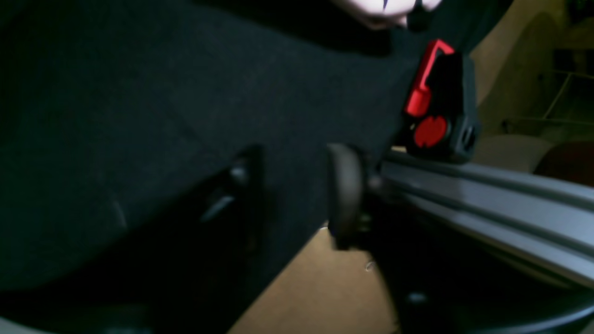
How much further from the lens than the surface at x=116, y=55 is the surface at x=248, y=47? Give it in millimeters. ~24 millimetres.
How much further from the lens than the surface at x=13, y=90 is the surface at x=295, y=125? Give it in millimeters. ~57 millimetres.
Not the pixel distance, the real one: how far is the surface at x=13, y=90 from the surface at x=295, y=125? Give it in millimeters. ~126 millimetres.
